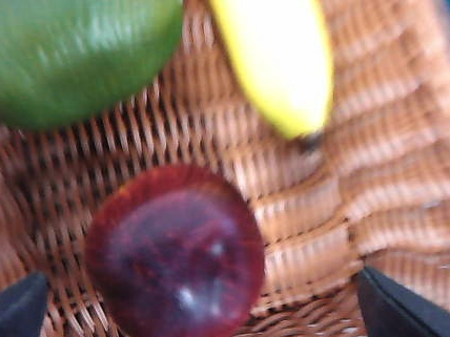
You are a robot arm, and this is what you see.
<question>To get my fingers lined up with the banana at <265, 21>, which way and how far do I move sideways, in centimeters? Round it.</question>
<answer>2 centimeters to the right</answer>
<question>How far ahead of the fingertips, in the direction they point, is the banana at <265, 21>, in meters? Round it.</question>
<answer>0.08 meters</answer>
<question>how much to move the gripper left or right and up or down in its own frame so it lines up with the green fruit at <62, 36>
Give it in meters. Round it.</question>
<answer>0.05 meters to the left; 0.06 meters up</answer>
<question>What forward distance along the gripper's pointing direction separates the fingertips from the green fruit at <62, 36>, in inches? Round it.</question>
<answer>2 inches</answer>
